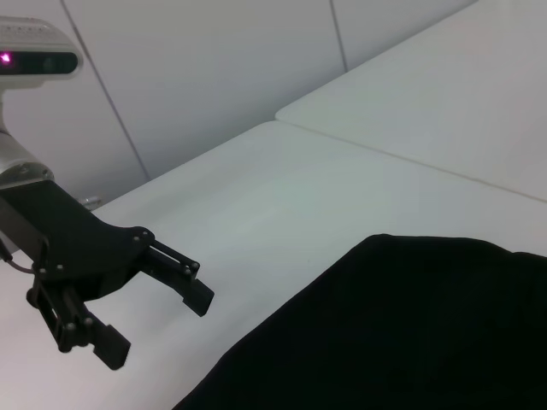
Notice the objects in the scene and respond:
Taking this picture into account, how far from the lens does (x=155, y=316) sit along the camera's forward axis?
1.612 feet

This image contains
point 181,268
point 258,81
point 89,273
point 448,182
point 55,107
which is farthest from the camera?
point 258,81

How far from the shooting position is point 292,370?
369 millimetres

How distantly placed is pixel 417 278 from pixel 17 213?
0.972 feet

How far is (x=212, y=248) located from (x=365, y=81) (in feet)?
1.434

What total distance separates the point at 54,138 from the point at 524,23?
2.473ft

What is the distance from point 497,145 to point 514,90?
0.139 meters

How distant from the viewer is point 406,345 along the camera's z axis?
359mm

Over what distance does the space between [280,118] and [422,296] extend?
0.492 m

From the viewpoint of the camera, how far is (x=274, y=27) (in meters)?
0.846

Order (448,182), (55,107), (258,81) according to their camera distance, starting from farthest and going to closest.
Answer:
1. (258,81)
2. (55,107)
3. (448,182)

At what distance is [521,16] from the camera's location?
872mm

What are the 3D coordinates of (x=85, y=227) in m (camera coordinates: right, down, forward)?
(-0.135, 0.015, 0.365)

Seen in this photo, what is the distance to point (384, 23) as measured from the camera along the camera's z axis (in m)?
0.939

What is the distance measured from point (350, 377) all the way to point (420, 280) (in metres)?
0.101

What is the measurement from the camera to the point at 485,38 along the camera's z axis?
2.749 feet

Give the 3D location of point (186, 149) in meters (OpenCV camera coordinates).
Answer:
(-0.152, -0.094, 0.857)

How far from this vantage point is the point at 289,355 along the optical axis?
0.383 meters

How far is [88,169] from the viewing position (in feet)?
2.619

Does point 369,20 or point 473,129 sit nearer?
point 473,129

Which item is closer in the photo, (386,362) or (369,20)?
(386,362)

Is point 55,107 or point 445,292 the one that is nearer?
point 445,292

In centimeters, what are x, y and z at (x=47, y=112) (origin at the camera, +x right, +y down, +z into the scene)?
(-32.8, -13.4, 74.2)
